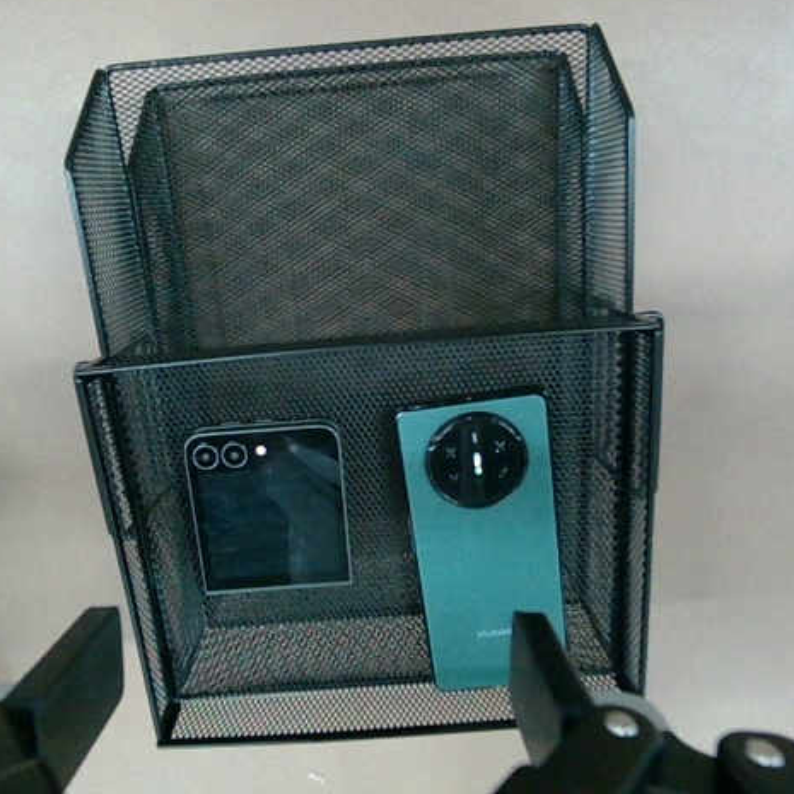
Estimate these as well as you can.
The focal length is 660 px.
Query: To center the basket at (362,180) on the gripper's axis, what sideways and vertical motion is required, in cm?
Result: 1.1 to the right, 15.7 up
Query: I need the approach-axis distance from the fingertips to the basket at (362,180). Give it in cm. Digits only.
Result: 25.7
